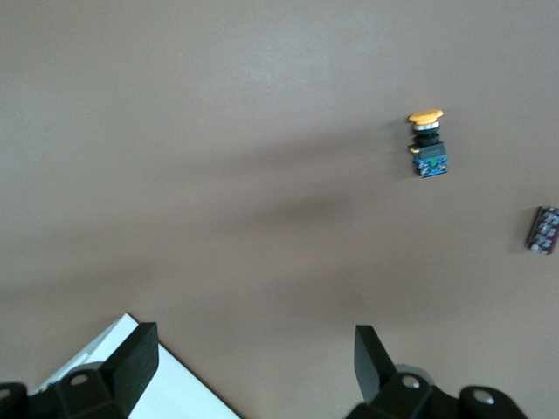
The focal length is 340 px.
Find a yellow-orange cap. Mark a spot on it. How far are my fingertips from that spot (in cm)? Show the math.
Where the fingertips would meet: pixel (259, 333), depth ≈ 16.4 cm
Yellow-orange cap: pixel (425, 117), depth ≈ 40.9 cm
Ahead = object depth - fingertip depth = 40.9 - 16.4 = 24.5 cm
Right of the fingertips ≈ 18.6 cm
Down from the fingertips ≈ -17.3 cm
Distance = sqrt(ahead^2 + right^2 + down^2) = sqrt(24.5^2 + 18.6^2 + (-17.3)^2) = 35.3 cm
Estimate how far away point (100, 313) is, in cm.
55.9
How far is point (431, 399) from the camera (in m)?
0.100
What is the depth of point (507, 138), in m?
0.438
